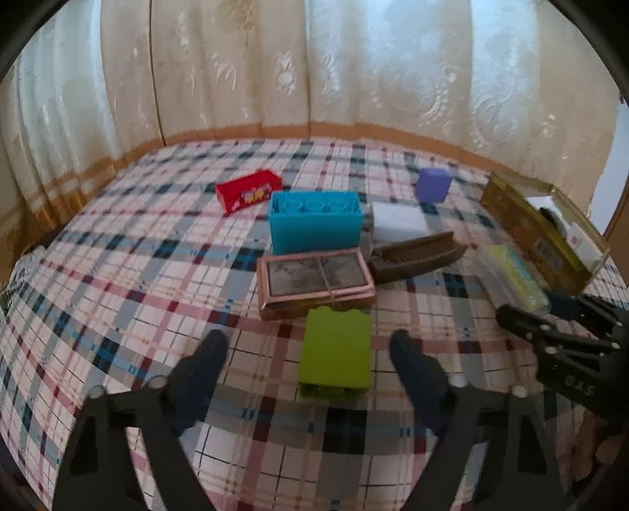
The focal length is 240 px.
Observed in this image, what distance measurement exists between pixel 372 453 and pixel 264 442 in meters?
0.055

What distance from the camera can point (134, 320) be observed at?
5.53 inches

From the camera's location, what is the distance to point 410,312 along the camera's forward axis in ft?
0.497

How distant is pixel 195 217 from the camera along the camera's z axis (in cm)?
22.2

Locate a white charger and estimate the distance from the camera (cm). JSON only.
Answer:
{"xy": [399, 220], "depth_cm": 18.8}

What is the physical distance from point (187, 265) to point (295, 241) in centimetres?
9.1

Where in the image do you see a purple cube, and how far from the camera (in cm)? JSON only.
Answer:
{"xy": [433, 185], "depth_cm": 23.2}

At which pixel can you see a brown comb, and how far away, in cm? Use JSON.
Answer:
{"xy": [417, 256], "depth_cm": 17.1}

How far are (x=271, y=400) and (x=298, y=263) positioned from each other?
0.086 m

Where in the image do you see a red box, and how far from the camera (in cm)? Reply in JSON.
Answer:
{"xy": [250, 191], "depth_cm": 21.8}

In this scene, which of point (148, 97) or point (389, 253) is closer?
point (389, 253)

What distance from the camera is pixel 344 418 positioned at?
0.106 metres

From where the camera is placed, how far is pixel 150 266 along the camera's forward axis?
17.7 centimetres

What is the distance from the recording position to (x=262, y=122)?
14.30 inches

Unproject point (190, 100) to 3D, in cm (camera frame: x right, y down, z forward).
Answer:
(-21.9, -31.6, 32.9)

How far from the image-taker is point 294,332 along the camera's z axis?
0.467 ft

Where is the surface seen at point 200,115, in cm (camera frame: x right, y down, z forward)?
(-20.5, -29.1, 35.6)

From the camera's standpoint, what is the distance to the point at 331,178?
10.90 inches

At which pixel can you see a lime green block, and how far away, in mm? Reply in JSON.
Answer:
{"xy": [336, 354], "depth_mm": 102}

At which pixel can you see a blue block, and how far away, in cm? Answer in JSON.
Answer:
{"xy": [315, 220], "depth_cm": 15.7}

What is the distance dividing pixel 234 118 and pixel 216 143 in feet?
0.190

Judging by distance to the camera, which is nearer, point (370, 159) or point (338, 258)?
point (338, 258)
